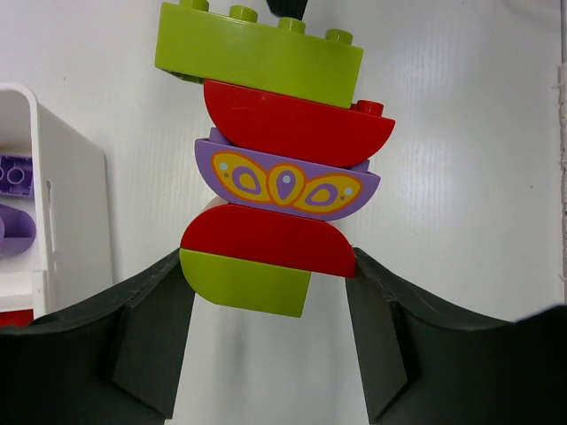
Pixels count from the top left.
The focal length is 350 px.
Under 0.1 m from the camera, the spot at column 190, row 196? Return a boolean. false
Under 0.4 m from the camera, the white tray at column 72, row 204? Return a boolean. true
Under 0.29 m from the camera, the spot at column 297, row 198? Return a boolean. true
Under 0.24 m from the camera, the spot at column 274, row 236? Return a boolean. true
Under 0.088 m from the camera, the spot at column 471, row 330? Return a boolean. true
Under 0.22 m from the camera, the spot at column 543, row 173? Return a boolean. false
